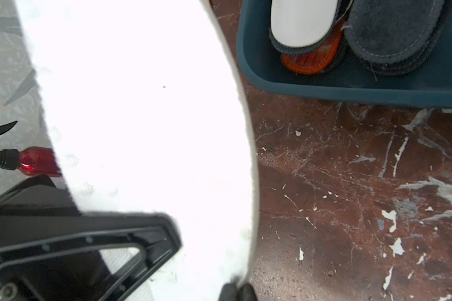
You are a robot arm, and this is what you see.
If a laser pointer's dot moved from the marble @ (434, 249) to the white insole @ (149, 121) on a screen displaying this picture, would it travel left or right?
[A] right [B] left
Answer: B
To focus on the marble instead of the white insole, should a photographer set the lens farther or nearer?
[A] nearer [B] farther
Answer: B
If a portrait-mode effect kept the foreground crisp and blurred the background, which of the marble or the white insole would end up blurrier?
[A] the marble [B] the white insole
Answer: A
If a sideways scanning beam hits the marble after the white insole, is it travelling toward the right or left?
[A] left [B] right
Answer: B
